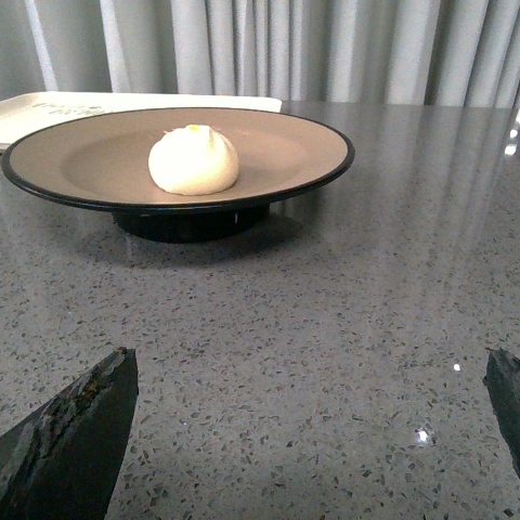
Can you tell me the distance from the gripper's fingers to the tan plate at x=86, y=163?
25.4 cm.
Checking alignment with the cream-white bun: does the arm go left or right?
Left.
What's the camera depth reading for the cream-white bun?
25.7 cm.
